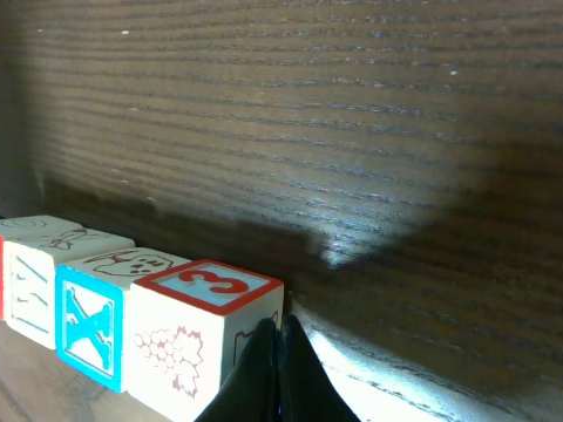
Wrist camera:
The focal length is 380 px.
Check the photo: how much farther is the spot at pixel column 231, row 110 than the spot at pixel column 522, row 70? Answer in millimetres.
33

Check the photo: how much farther is the spot at pixel column 307, row 83 than the spot at pixel column 561, row 253? Answer in millimetres.
22

How far off is the spot at pixel column 415, row 156 from whoever took this picture? Answer in millimetres.
91

Determine whether the spot at pixel column 293, row 113 is positioned at a distance of less than 55 millimetres from the camera. Write 1 for yes and 0 for no.
0

What's the z-distance of the spot at pixel column 461, row 276 from the camera? Answer in millimetres.
89

Distance from the spot at pixel column 307, row 83 to the spot at pixel column 561, row 253? Answer in millimetres.
70

Say how far the spot at pixel column 293, row 113 is from the spot at pixel column 415, row 156. Answer in millimetres.
34

